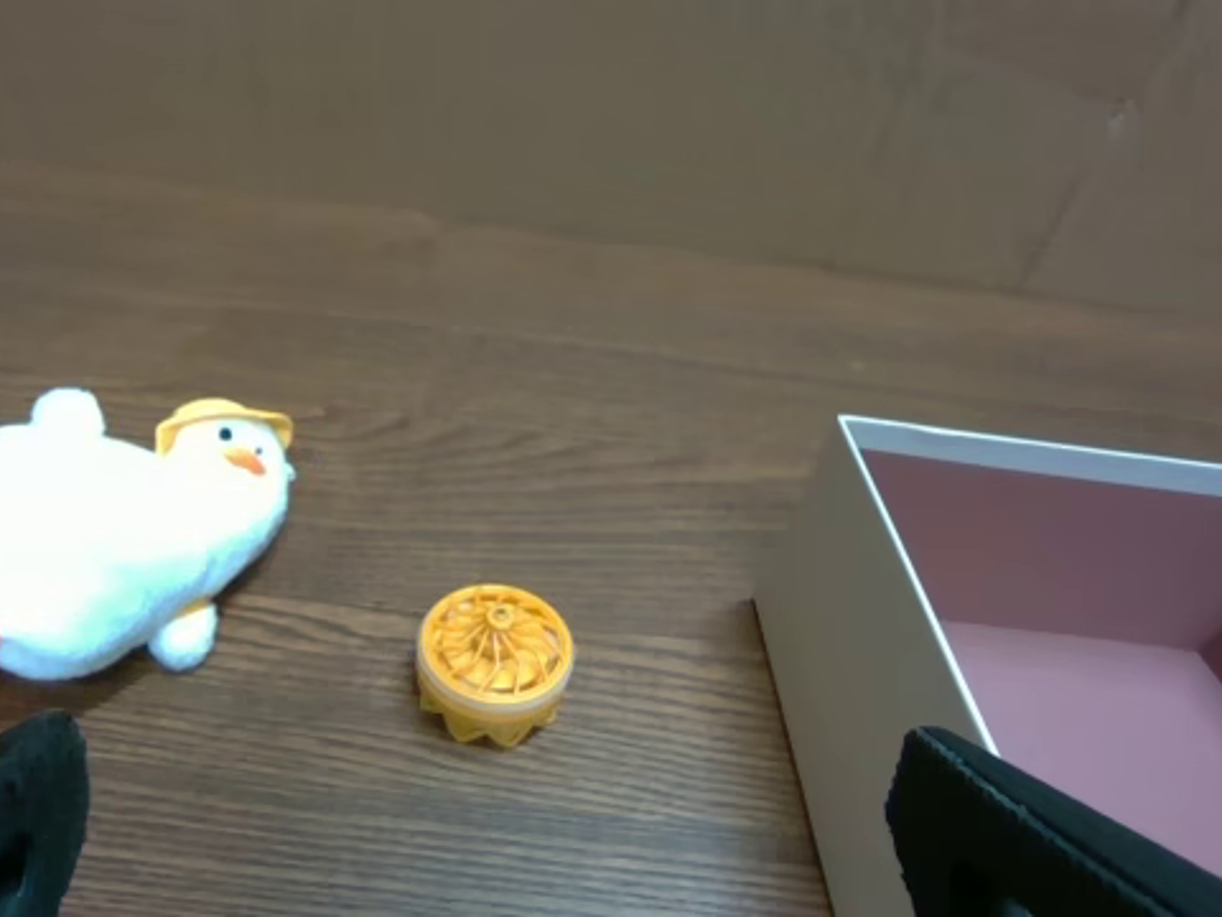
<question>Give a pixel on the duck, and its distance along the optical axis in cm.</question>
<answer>(x=85, y=551), 23.7 cm</answer>
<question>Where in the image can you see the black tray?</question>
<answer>not in this picture</answer>
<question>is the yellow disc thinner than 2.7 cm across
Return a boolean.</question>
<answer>false</answer>
